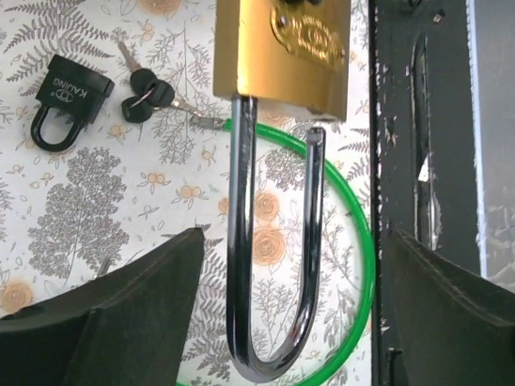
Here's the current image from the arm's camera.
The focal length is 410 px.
Horizontal direction the black padlock at <75, 89> must be moved in the image to align with the gripper: right.
Horizontal move in the image needed to bring the black padlock at <75, 89> to the brass padlock at <280, 66>: right.
toward the black padlock at <75, 89>, the camera-relative depth direction for the brass padlock at <280, 66>: farther
